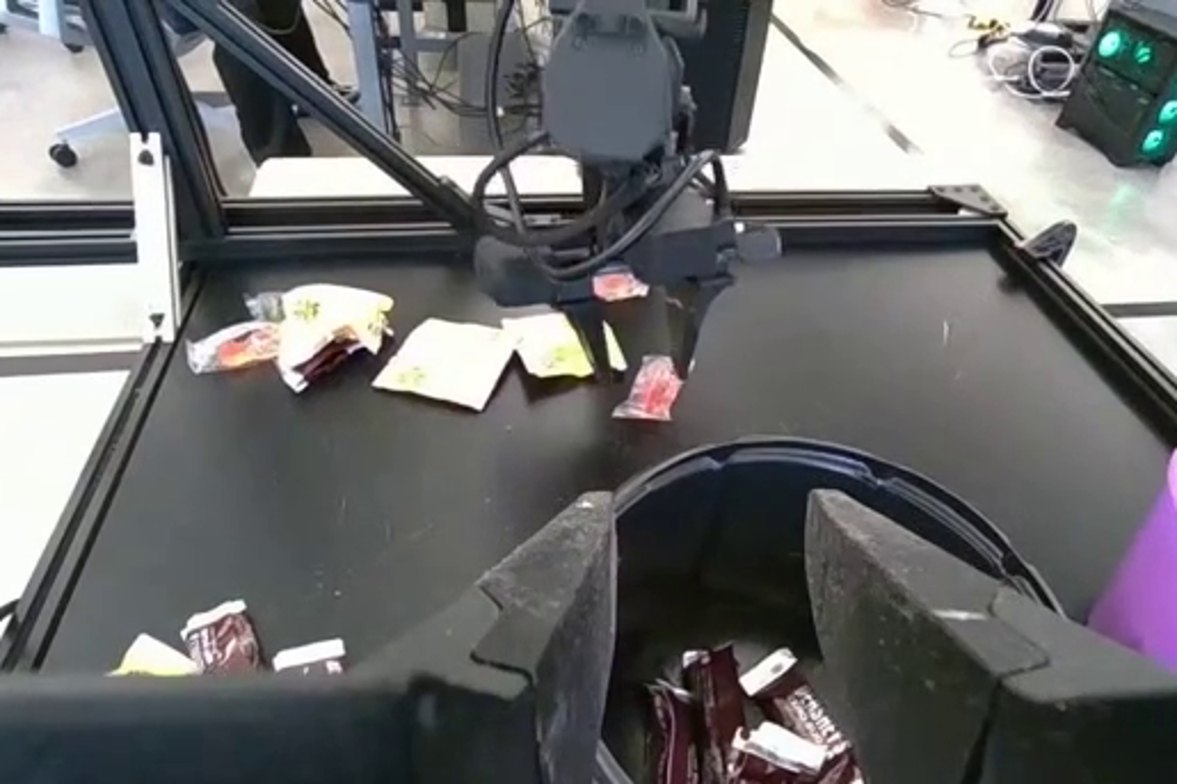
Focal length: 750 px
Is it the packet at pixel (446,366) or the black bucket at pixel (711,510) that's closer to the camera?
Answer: The black bucket is nearer the lens.
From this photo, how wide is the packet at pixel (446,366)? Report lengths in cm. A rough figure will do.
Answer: Best guess: 8 centimeters.
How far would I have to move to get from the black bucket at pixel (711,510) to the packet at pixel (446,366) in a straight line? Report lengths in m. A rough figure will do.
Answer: Best guess: 0.27 meters.
